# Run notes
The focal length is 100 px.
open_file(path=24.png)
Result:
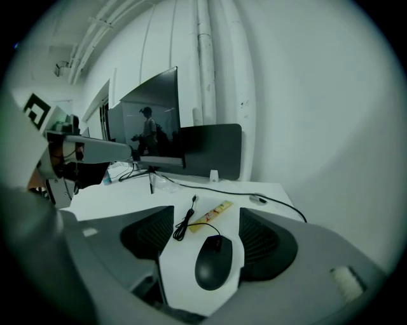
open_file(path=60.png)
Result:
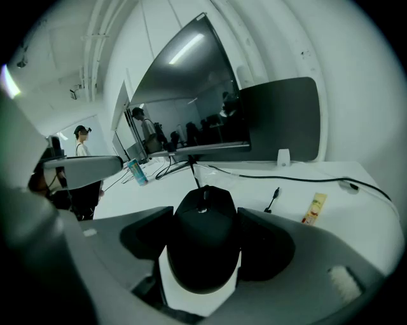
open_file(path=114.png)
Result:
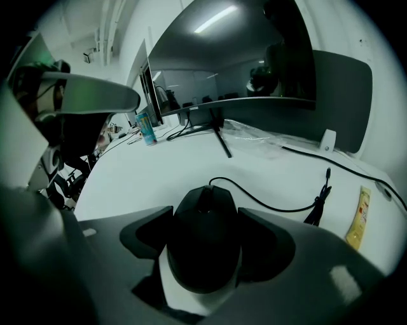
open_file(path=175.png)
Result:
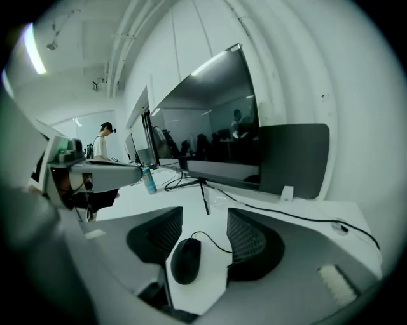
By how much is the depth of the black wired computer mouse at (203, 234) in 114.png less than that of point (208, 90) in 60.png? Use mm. 105
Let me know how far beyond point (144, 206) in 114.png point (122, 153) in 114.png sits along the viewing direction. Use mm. 276
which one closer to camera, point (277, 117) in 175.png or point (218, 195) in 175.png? point (277, 117) in 175.png
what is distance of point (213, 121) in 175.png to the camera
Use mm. 249
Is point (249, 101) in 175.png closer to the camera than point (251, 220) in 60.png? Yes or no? No
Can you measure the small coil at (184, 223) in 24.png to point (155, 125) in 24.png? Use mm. 339
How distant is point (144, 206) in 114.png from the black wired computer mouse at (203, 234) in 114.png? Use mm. 109
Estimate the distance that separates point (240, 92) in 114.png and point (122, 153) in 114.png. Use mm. 563
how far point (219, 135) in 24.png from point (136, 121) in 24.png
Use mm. 366
